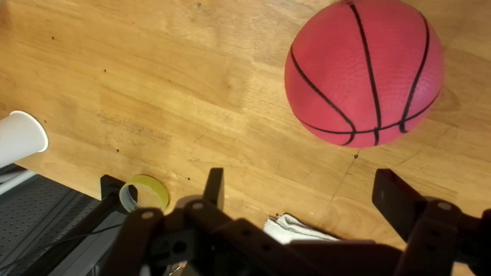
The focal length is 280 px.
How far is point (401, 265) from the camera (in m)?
0.07
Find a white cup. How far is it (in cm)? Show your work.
Location: (23, 133)
Opposite edges: (9, 115), (25, 156)
Span in the image = √((25 - 9)² + (156 - 115)²) = 44 px
Physical span ≈ 8.0 cm
Distance from the camera = focal length × physical span / span in the image = 280 × 8.0 / 44 = 50.9 cm
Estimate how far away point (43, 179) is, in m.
1.16
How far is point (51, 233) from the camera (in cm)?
102.5
